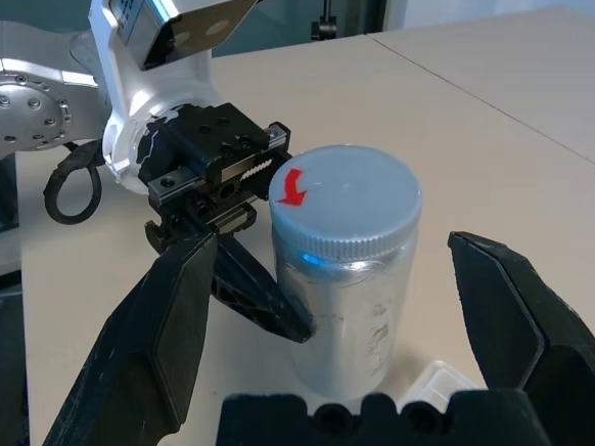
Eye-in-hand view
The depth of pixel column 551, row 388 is 3.0 inches.
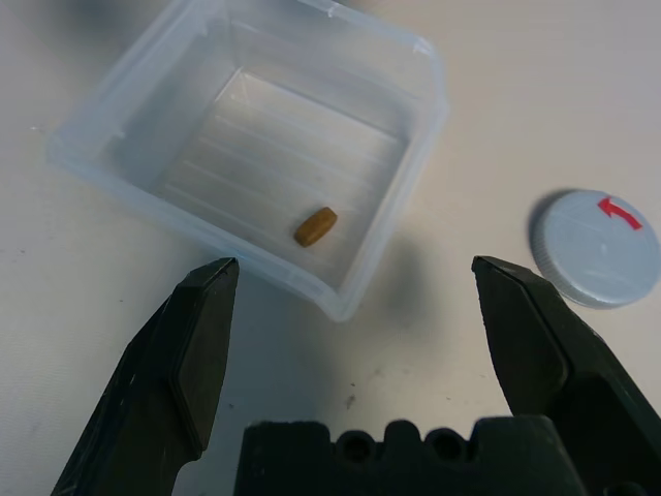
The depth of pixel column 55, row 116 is 7.8 inches.
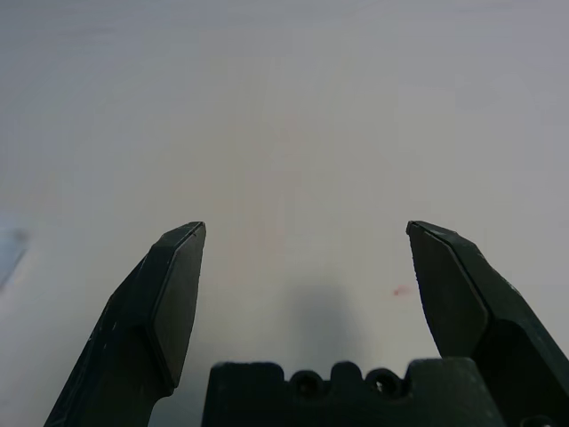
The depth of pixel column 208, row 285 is 8.4 inches.
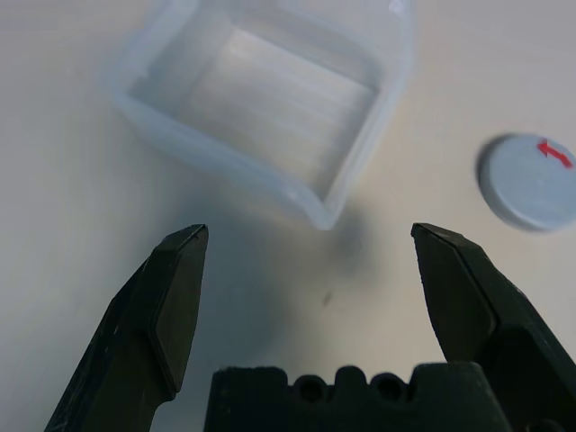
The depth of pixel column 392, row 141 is 7.8 inches.
